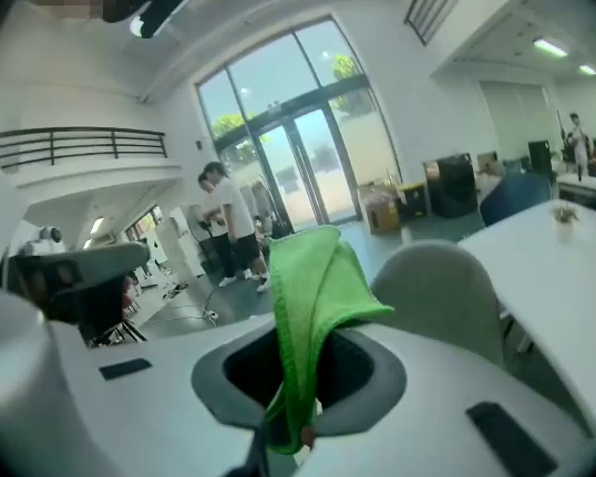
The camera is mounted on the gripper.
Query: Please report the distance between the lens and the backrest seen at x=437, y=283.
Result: 0.31 meters
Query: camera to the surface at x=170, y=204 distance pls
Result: 3.51 meters
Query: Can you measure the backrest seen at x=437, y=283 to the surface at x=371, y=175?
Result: 2.92 meters
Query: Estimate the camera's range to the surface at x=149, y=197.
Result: 3.55 meters
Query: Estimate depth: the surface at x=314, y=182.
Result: 3.04 meters
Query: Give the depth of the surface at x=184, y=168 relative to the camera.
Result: 3.11 meters
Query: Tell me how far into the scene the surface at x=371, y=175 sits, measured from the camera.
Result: 2.74 meters
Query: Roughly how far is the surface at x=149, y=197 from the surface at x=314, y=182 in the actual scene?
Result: 4.32 meters
